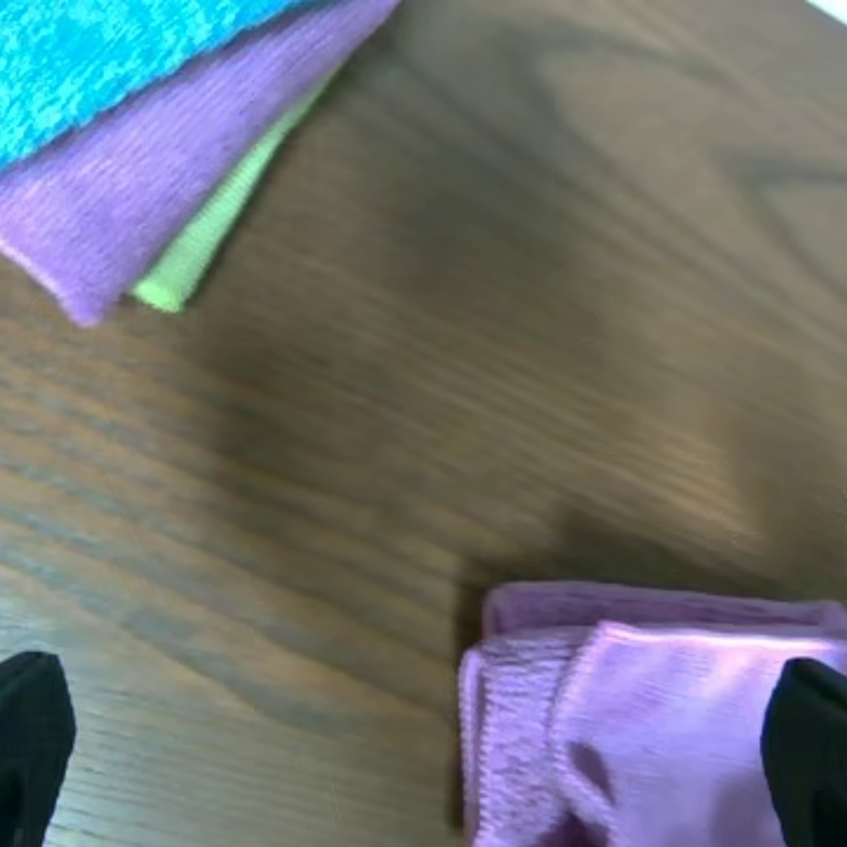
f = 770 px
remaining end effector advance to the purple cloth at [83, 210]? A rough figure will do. 5 inches.
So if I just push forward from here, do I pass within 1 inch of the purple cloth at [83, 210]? No.
